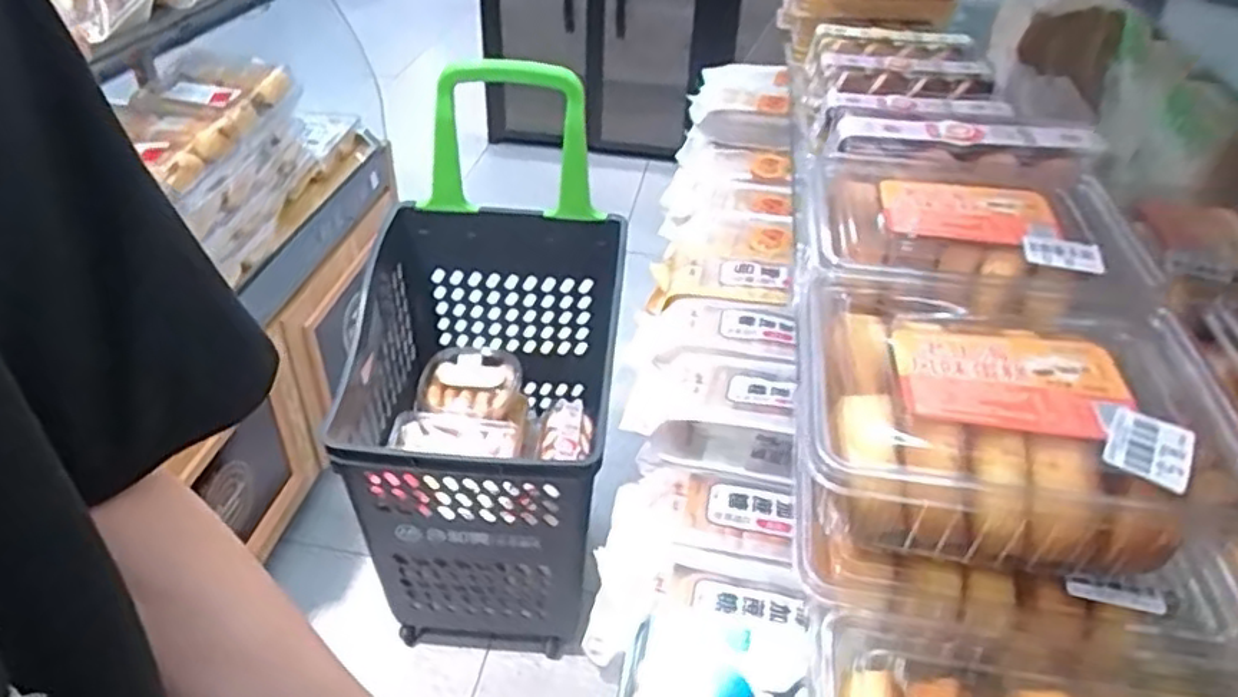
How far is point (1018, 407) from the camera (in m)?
0.35
